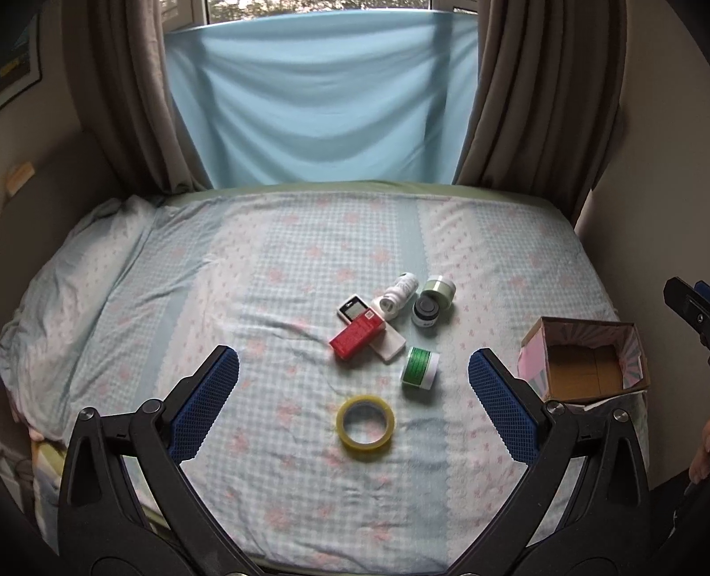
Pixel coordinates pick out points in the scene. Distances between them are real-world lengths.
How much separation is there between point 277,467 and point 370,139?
3.371 ft

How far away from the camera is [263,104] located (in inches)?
31.33

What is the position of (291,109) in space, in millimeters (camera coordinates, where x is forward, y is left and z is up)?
(818, 231, 648)

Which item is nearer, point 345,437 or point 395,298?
point 345,437

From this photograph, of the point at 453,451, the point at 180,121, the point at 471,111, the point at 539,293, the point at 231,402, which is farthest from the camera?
the point at 180,121

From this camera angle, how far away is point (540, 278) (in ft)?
1.907

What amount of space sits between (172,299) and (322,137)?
75.6 cm

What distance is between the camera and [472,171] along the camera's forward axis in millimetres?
821

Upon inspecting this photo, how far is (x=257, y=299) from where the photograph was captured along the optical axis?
22.74 inches

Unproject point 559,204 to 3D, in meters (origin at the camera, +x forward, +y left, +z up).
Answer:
(0.792, -0.788, 0.310)

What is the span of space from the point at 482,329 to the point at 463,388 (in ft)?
0.463

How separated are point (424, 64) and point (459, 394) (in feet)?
3.241

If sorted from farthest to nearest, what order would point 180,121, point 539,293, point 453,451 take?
point 180,121 > point 539,293 > point 453,451

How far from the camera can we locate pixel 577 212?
29.56 inches

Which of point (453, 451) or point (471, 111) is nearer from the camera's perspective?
point (453, 451)

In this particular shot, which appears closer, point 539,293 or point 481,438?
point 481,438

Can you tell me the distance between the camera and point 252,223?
0.747 metres

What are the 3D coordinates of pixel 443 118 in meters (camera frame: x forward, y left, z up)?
(0.834, -0.331, 0.625)

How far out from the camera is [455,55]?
63.4 centimetres

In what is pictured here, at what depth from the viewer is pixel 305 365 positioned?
48.4 cm

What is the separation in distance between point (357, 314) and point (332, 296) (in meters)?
0.074

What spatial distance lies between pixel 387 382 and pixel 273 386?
8.02 inches

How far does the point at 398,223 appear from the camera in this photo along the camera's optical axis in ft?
2.408
